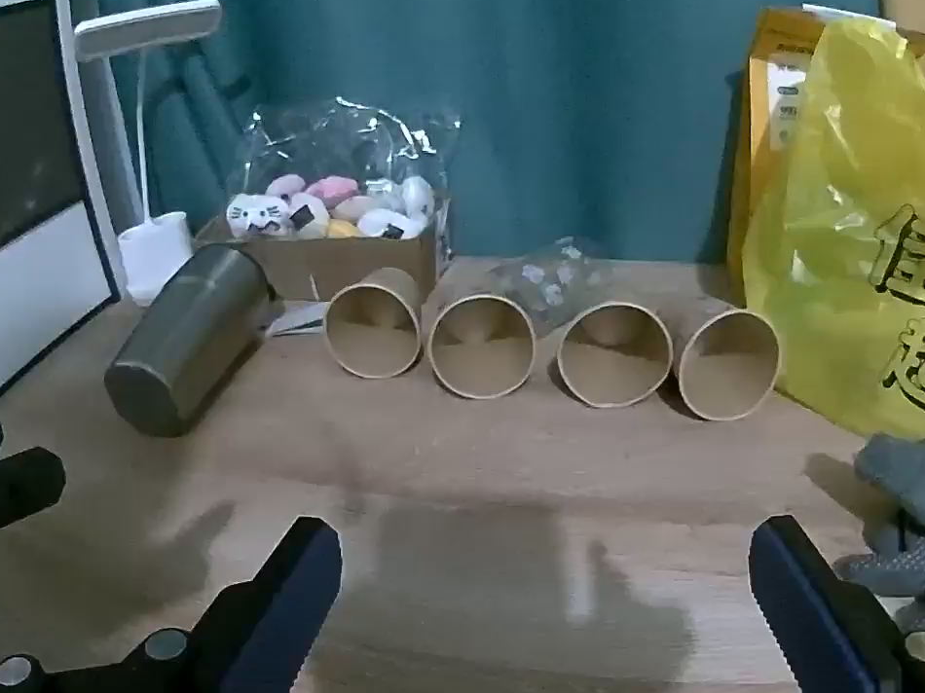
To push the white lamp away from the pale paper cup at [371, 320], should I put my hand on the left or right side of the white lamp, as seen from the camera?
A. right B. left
A.

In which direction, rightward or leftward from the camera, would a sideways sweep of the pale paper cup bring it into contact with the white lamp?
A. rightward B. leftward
B.

